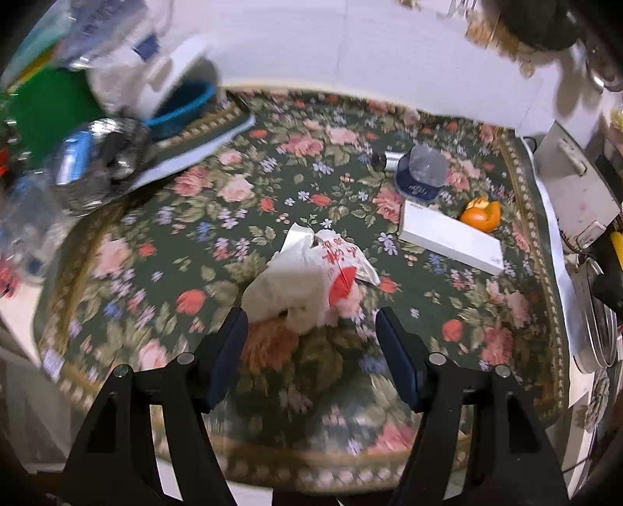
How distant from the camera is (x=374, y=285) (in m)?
0.216

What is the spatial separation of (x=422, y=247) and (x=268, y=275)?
0.169 meters

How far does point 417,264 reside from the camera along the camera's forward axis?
23.3cm

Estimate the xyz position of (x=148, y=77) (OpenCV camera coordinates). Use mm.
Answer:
(-206, -220, 186)

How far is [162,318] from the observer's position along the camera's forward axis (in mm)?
175

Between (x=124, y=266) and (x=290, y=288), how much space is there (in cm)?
17.9

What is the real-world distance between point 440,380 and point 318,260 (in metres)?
0.132

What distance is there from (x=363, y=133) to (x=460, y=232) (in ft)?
0.752

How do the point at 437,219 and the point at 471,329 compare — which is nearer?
the point at 471,329

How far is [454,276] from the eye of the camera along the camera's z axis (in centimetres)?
23.0

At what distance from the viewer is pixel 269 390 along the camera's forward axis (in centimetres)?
16.0

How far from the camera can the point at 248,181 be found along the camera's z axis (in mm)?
269

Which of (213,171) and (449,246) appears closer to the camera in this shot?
(449,246)

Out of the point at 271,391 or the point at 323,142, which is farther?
the point at 323,142

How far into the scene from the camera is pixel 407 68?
0.979 feet

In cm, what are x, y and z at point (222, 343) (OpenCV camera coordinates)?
(-3.3, 3.4, 8.0)

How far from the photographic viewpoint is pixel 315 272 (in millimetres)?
182

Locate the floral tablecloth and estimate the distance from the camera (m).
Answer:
(219,218), 0.237 m
